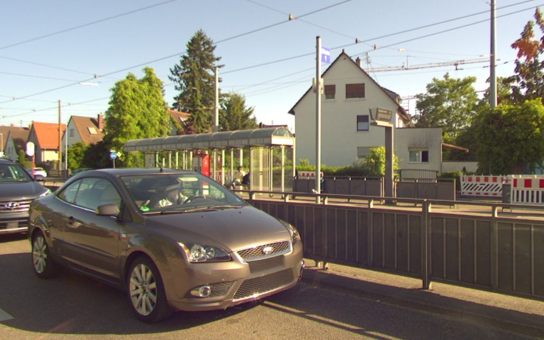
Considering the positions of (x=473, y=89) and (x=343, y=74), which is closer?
(x=343, y=74)

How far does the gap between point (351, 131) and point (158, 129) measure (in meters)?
25.3

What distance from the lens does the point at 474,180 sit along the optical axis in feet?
68.1

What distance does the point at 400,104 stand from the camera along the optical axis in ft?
149

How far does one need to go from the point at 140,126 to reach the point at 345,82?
82.3ft

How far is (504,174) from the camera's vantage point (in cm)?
2170

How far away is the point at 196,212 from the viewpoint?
4.87 m

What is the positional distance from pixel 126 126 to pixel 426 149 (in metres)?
32.8

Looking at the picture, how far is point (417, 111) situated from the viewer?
197ft

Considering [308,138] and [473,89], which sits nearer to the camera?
[308,138]

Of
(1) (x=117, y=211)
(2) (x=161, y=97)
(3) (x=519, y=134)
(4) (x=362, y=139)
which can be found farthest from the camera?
(2) (x=161, y=97)

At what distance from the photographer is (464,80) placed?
5587 centimetres

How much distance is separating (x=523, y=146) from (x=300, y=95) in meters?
22.4

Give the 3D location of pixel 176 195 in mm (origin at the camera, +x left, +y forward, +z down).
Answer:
(1269, 6059, 330)

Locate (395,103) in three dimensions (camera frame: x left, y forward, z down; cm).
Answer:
(-1065, 3744, -556)

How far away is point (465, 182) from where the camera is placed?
21.1 metres

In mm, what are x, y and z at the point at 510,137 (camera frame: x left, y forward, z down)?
(-11848, 21077, -1560)

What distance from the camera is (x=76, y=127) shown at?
77011 millimetres

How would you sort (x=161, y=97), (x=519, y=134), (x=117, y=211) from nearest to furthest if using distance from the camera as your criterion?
(x=117, y=211) → (x=519, y=134) → (x=161, y=97)

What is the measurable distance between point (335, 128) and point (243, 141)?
21487 mm

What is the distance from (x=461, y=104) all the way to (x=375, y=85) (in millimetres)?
26241

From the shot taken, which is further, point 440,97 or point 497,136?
point 440,97

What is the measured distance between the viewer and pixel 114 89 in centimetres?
5017
